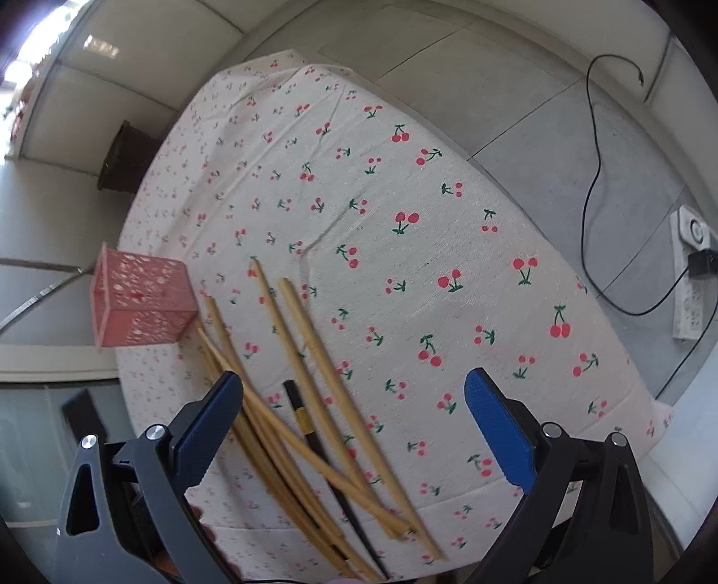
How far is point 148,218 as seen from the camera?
1.048 feet

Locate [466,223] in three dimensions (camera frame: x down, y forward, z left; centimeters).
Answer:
(-4.1, 14.2, -6.3)

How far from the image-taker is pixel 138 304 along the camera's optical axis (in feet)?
0.61

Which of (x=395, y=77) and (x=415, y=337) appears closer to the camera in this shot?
(x=415, y=337)

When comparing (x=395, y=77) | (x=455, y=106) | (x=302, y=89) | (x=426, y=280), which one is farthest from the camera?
(x=395, y=77)

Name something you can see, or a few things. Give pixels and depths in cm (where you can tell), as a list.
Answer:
- cloth (426, 225): 15.2 cm
- black cable (597, 174)
- black chopstick (301, 413): 17.9 cm
- white power strip (691, 288)
- bamboo chopsticks (324, 362): 17.2 cm
- holder (139, 306): 18.7 cm

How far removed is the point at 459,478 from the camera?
0.13 m

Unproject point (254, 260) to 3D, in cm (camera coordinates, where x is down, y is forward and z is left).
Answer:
(-2.9, 20.8, 7.9)

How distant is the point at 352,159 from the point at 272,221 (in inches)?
3.08

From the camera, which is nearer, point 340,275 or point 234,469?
point 340,275

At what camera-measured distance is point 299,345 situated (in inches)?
7.39

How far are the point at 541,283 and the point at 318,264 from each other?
0.453 feet

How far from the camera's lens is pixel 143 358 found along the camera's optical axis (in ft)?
1.04

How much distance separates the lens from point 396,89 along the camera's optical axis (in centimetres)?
44.6

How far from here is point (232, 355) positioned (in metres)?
0.21

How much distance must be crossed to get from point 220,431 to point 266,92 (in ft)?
1.03

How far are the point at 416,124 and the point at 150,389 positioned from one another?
0.45 meters

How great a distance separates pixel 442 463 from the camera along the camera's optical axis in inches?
5.43
